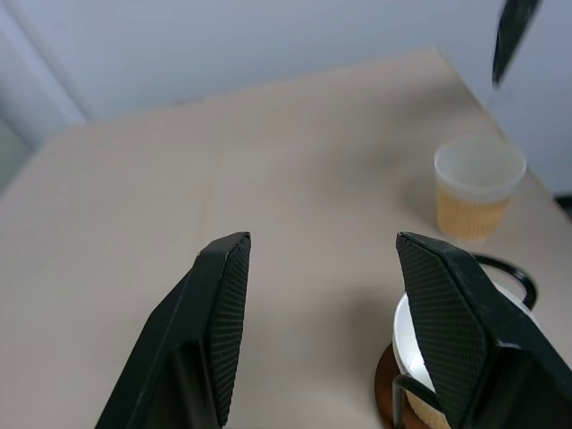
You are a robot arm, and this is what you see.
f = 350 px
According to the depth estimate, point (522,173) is 284 millimeters from the camera.
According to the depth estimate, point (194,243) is 429 millimeters from the camera.
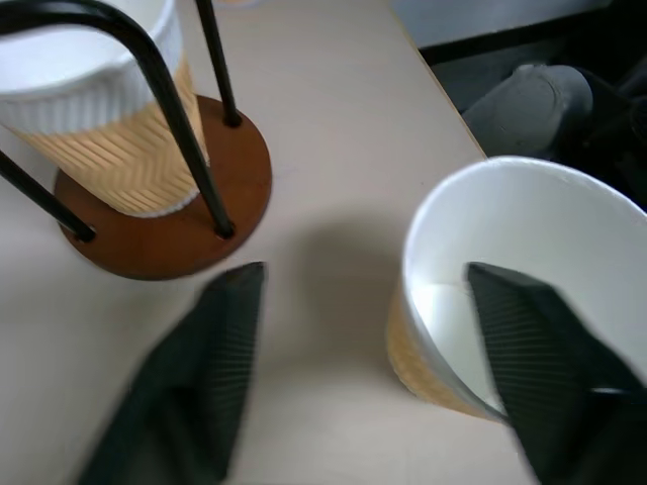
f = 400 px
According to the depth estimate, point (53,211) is 158 millimeters from the camera.
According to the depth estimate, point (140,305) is 184 millimeters from the camera.
